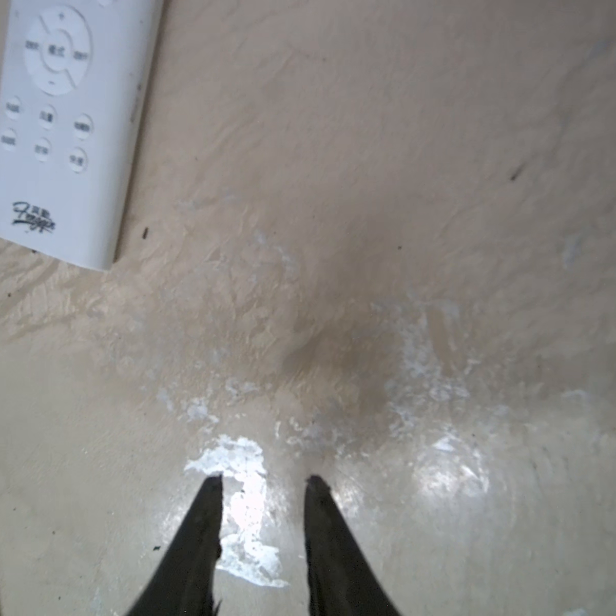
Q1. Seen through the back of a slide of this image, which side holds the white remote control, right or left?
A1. right

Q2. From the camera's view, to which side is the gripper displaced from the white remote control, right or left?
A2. right

